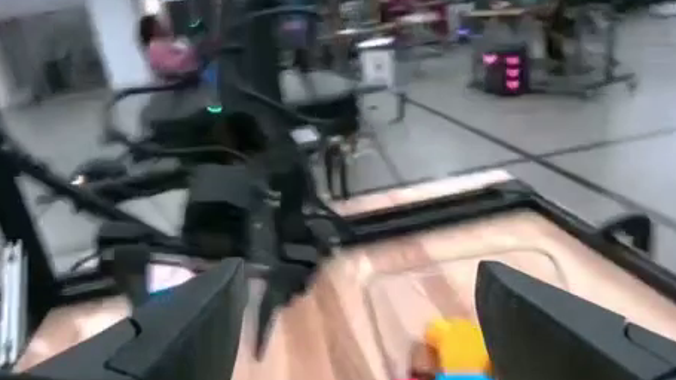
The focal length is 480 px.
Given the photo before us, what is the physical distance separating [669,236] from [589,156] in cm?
104.0

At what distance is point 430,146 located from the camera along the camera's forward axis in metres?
3.890

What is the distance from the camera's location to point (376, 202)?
0.845 metres

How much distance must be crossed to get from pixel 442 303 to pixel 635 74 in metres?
5.200

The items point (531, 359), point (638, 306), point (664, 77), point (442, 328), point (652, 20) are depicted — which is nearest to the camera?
point (531, 359)

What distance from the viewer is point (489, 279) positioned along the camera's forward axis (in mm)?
101

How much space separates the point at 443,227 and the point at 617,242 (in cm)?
22.6

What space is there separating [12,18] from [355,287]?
4.865 m

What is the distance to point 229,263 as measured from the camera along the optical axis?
0.333 ft

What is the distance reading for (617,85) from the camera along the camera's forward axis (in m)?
4.588

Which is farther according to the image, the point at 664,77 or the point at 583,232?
the point at 664,77

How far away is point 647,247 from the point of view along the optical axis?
619mm

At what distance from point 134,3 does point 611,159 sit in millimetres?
4107

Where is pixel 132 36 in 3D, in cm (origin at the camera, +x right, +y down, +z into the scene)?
(-192.4, -143.9, 444.5)

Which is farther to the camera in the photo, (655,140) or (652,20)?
(652,20)

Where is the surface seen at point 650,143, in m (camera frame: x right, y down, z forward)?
(2.106, -0.315, 3.356)

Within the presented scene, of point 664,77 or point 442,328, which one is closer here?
point 442,328

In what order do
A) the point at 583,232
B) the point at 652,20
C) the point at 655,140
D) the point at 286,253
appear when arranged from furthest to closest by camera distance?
the point at 652,20 → the point at 655,140 → the point at 583,232 → the point at 286,253

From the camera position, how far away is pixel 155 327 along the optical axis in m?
0.070

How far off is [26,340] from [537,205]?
2.420 ft

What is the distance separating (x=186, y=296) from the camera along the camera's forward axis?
0.271ft

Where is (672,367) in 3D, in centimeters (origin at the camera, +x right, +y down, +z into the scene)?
(4.2, 2.3, 6.3)

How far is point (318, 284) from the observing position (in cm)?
63.5
